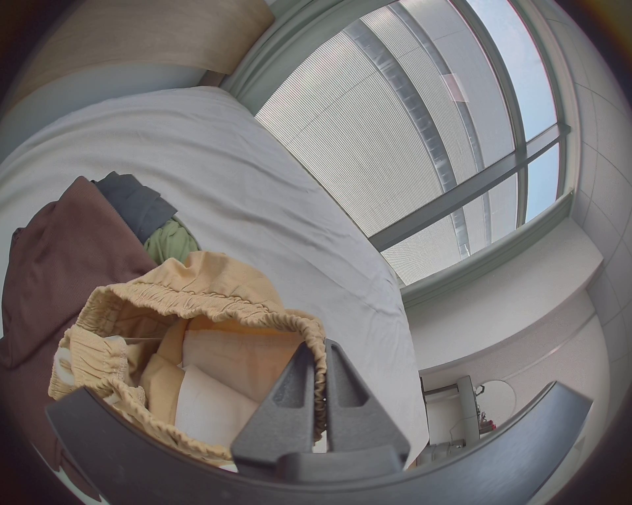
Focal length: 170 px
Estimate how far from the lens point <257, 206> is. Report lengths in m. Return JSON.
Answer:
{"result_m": 0.456}
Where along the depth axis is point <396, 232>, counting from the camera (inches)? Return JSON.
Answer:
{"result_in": 54.0}
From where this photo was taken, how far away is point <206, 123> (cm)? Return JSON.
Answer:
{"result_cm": 42.1}
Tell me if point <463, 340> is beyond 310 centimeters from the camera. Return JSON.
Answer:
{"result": false}
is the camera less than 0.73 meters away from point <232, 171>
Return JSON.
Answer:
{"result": true}
